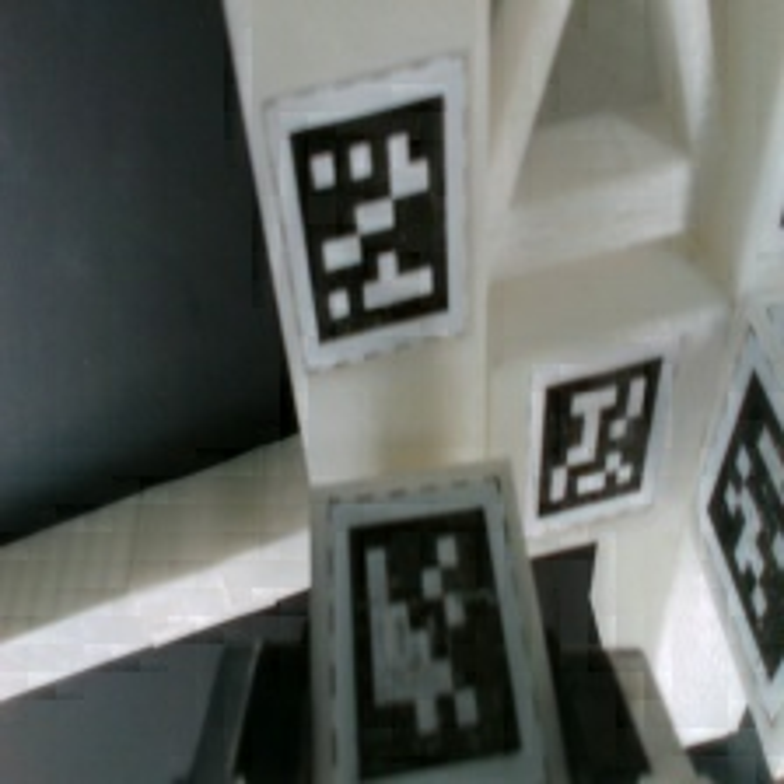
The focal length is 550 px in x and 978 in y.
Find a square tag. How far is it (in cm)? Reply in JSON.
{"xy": [369, 176], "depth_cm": 7.6}
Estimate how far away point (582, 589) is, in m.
0.283
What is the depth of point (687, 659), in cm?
13.3
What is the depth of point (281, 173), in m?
0.075
